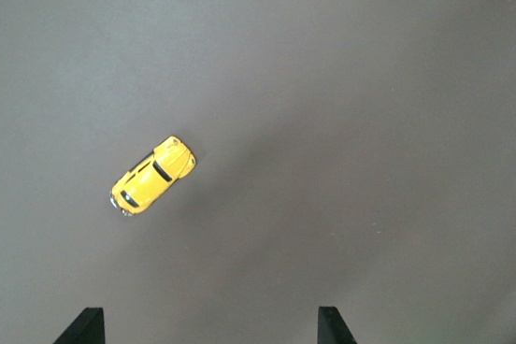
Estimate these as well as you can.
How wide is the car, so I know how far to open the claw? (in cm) 4.5 cm or so.
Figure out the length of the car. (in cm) Approximately 11.1 cm.
